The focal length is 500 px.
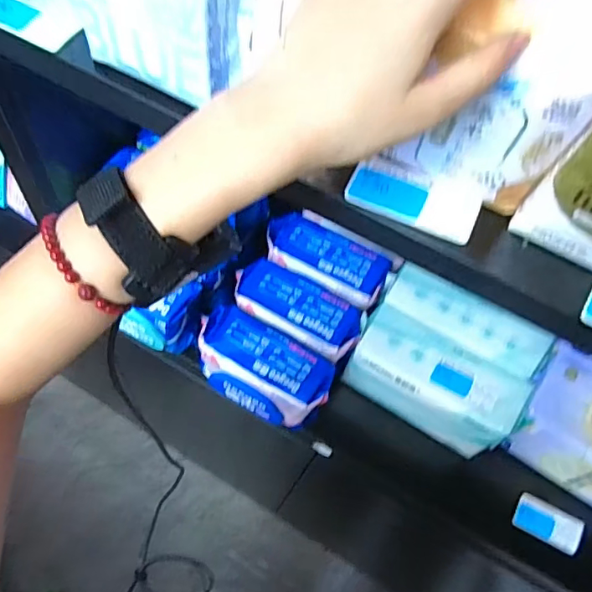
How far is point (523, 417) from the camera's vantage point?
61.6 cm

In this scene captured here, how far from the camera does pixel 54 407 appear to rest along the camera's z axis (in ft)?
4.42

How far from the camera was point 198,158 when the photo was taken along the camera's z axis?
0.731 ft

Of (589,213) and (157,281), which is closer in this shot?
(157,281)

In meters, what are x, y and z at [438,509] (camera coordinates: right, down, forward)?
(0.347, 0.541, 1.222)

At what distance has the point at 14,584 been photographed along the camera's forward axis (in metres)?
1.10

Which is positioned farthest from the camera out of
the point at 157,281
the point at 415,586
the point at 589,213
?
the point at 415,586

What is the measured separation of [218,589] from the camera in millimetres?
1129

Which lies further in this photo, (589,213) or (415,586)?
(415,586)

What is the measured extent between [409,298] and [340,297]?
0.09 m

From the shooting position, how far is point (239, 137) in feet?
0.73

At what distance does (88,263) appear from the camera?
22.5 cm

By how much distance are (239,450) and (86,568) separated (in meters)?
0.51

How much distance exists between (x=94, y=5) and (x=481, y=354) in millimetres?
552

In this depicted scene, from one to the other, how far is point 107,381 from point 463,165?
1.30 metres

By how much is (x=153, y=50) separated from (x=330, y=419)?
1028 mm

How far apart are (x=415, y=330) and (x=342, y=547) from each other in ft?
2.72

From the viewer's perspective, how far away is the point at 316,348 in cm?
64.3

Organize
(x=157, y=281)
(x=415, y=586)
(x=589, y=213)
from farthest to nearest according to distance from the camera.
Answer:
(x=415, y=586) → (x=589, y=213) → (x=157, y=281)

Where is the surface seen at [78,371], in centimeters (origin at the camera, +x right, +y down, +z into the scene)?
(-64.0, 23.1, 138.7)

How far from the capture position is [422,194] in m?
0.35

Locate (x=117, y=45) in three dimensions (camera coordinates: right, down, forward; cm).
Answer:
(-11.9, -15.5, 35.2)
